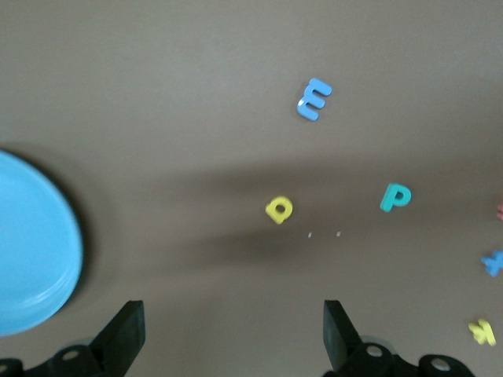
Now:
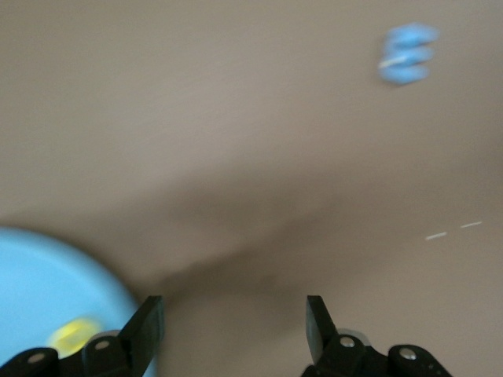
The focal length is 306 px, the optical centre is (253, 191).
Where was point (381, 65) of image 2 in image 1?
[299, 102]
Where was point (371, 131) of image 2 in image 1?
[282, 148]
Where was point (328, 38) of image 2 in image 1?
[265, 73]
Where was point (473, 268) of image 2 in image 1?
[338, 265]
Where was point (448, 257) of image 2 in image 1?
[320, 252]
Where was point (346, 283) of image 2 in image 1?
[239, 250]
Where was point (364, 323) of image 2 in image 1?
[246, 282]
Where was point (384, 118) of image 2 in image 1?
[294, 140]
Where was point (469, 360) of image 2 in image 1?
[318, 329]
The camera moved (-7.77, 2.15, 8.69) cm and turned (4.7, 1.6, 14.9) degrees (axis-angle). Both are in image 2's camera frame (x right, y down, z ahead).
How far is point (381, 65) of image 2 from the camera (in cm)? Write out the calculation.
Same point in image 1: (299, 102)
Lens distortion: small
Without the rotation = (299, 102) rotated by (-4.7, -1.6, -14.9) degrees = (269, 121)
Parallax in x = 269 - 381 = -112 px
Pixels from centre = 269 - 253 = 16 px
Depth = (focal length * move right - pixels from centre * move ahead) / parallax = (306 * (-7.77) - 16 * 8.69) / (-112) = (-2377.62 - 139.04) / (-112) = -2516.66 / (-112) = 22.5 cm
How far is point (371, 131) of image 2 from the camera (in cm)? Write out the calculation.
Same point in image 1: (282, 148)
Lens distortion: small
Without the rotation = (282, 148) rotated by (-4.7, -1.6, -14.9) degrees = (265, 168)
Parallax in x = 265 - 371 = -106 px
Pixels from centre = 265 - 253 = 12 px
Depth = (focal length * move right - pixels from centre * move ahead) / parallax = (306 * (-7.77) - 12 * 8.69) / (-106) = (-2377.62 - 104.28) / (-106) = -2481.9 / (-106) = 23.4 cm
